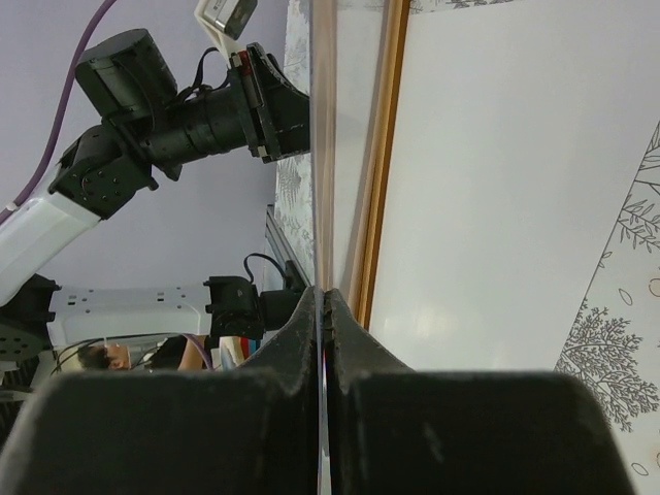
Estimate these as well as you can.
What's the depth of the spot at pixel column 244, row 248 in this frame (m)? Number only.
0.925
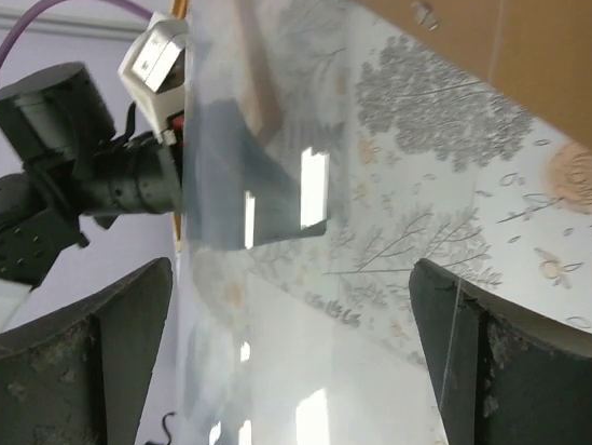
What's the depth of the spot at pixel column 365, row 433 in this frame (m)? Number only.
0.315
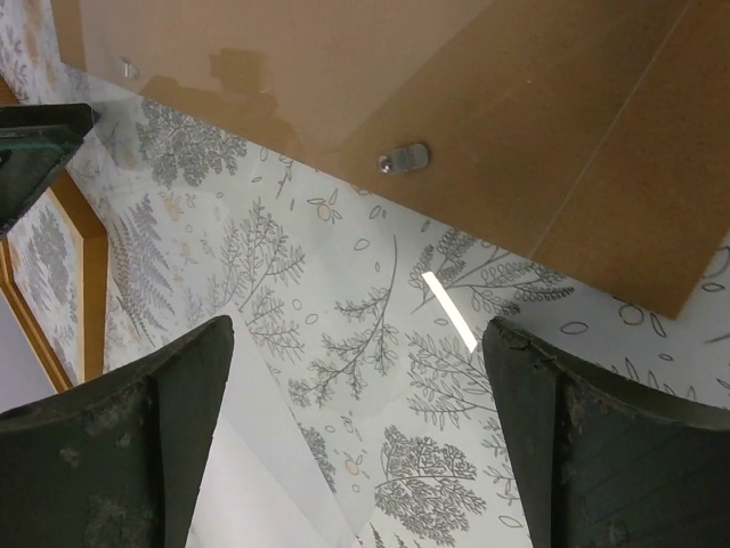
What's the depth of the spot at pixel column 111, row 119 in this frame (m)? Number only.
0.306
